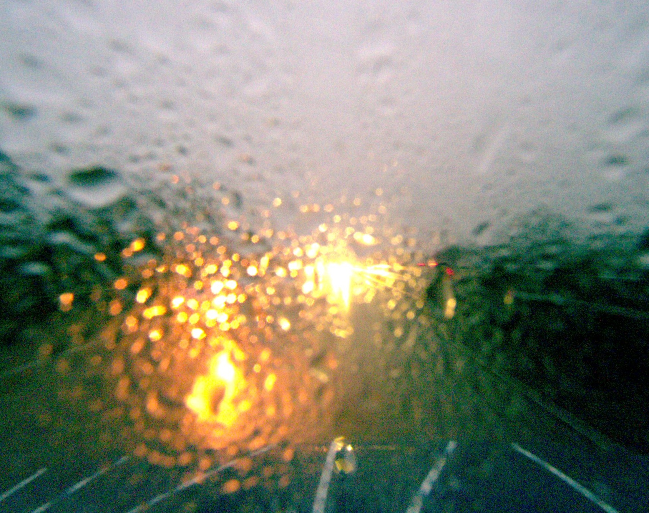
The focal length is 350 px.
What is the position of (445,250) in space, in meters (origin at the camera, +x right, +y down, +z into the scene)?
(24.56, -1.21, 70.15)

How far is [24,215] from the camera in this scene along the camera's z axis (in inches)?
1675

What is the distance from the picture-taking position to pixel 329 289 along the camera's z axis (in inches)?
44.5

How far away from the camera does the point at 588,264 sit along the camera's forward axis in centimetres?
2813

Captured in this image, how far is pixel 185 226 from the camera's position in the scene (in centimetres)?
3970

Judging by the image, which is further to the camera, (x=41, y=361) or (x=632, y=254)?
(x=632, y=254)

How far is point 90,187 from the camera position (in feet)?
88.3

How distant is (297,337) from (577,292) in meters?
5.26

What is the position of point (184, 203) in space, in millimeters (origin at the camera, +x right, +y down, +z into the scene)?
(-15584, -5881, 39744)

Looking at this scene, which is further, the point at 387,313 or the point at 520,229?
the point at 520,229

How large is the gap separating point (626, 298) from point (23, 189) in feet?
184

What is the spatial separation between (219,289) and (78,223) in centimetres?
2109

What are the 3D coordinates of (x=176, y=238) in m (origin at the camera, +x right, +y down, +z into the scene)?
(-16.07, -1.95, 38.74)

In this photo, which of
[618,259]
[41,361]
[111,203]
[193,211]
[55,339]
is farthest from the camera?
[193,211]

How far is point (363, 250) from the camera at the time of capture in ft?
152

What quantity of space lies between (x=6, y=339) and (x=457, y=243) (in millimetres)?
69289

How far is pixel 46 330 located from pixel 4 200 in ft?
143

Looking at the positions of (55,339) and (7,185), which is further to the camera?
(7,185)

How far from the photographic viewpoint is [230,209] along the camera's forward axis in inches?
1562

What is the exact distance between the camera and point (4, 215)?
42.5 metres

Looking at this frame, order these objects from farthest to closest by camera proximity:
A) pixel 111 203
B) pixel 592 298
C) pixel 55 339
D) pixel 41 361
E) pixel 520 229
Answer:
pixel 520 229, pixel 111 203, pixel 55 339, pixel 41 361, pixel 592 298

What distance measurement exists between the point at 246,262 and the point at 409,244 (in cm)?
5433

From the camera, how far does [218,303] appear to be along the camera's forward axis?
8.93m
